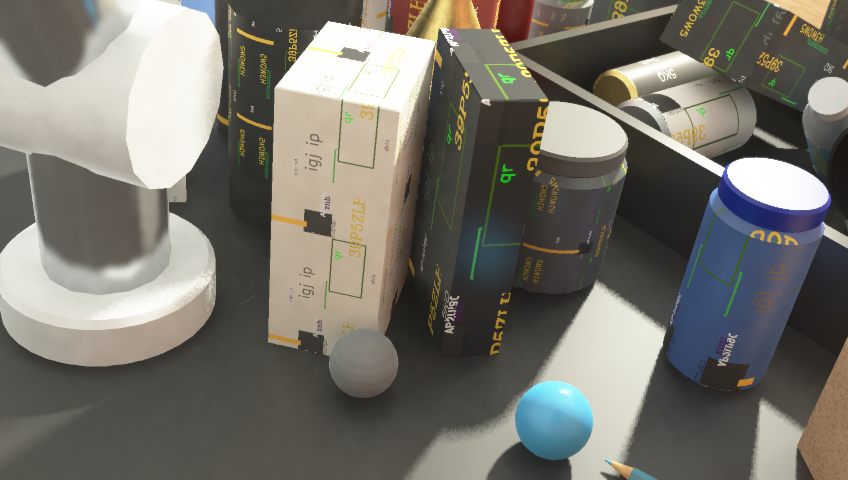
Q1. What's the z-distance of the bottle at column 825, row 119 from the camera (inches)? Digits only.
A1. 28.2

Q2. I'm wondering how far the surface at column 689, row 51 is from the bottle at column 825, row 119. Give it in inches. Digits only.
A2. 4.8

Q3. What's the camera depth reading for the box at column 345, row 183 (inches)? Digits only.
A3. 20.5

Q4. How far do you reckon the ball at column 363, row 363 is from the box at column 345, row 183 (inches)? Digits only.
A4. 4.0

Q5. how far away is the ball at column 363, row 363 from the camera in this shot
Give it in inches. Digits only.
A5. 21.2

